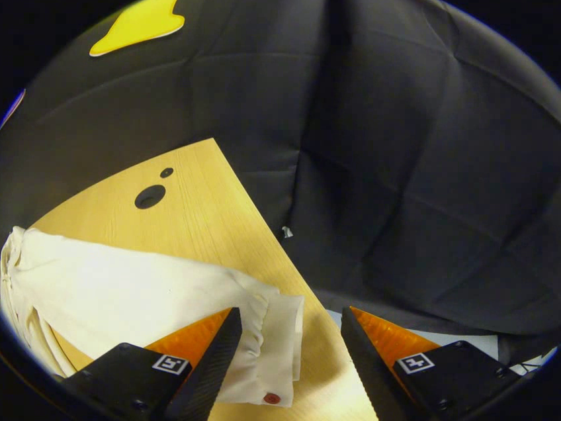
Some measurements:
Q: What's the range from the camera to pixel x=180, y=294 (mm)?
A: Depth: 152 millimeters.
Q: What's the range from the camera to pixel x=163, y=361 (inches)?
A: Close to 2.2 inches.
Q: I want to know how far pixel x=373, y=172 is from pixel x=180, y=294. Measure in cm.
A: Around 36.8 centimeters.
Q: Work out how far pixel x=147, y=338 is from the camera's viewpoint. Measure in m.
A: It's 0.119 meters away.
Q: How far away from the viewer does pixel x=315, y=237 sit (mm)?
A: I'd estimate 562 millimeters.
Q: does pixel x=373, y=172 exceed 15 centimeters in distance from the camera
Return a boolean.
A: True
